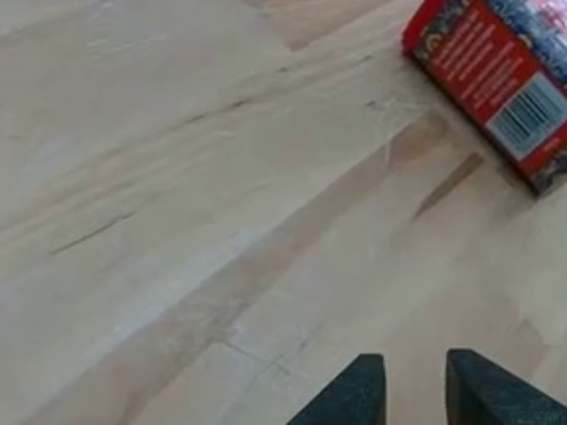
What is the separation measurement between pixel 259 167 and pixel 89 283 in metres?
0.062

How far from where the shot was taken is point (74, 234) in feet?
0.543

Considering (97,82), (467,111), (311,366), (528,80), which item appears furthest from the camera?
(467,111)

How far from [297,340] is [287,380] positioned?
0.039ft

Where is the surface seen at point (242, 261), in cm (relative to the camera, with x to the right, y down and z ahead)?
(-1.1, 1.4, 17.9)

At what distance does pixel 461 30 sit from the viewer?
223mm

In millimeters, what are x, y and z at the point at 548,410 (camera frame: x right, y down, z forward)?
(33, 24, 75)

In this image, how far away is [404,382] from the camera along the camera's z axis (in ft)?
0.582

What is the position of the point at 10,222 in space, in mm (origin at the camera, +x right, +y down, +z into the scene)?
(-65, 3, 161)

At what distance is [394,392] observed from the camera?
0.573ft

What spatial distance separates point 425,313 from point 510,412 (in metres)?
0.118

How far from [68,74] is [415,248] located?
114 millimetres

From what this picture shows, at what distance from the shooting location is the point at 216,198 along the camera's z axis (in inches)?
7.29

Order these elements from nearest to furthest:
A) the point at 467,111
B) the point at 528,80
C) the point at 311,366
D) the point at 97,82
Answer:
the point at 311,366 → the point at 97,82 → the point at 528,80 → the point at 467,111

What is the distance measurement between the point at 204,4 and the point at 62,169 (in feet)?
0.263

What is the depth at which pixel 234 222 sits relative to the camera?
0.602 feet

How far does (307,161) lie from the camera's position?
204 millimetres

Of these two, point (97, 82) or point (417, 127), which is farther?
point (417, 127)

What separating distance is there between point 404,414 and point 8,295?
0.105 m

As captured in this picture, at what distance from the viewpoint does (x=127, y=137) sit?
18.5cm

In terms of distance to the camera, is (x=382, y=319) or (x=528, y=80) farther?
(x=528, y=80)

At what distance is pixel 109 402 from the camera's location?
0.149m
